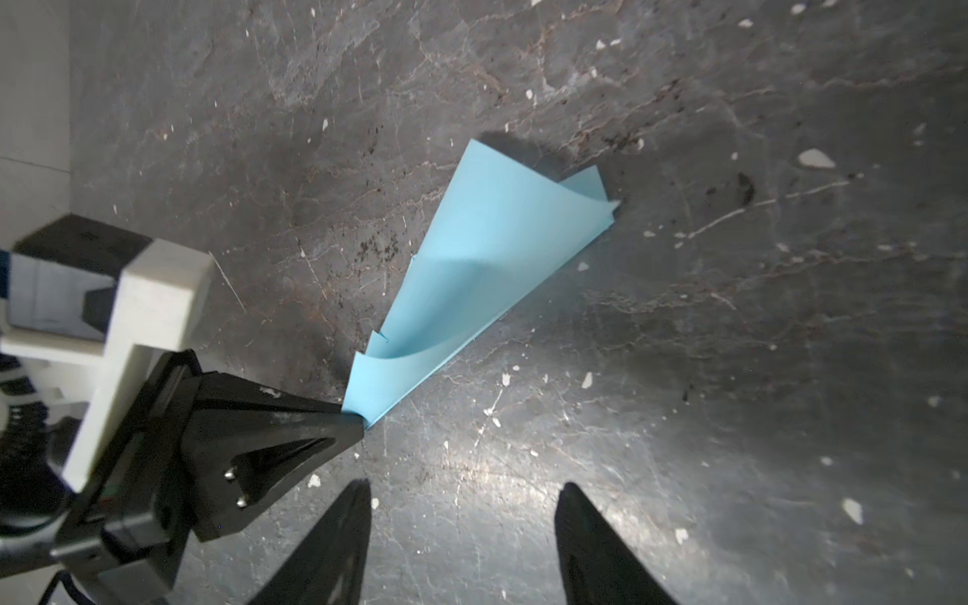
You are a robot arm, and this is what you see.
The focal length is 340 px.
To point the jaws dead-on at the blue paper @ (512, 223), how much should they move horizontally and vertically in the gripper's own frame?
It's 2.4 cm right and 4.8 cm up in the gripper's frame.
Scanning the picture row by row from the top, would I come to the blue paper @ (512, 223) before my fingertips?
Yes.
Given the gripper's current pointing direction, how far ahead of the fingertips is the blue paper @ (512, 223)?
9.1 cm or so.
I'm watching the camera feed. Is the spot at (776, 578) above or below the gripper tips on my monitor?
The spot at (776, 578) appears below the gripper tips in the shot.
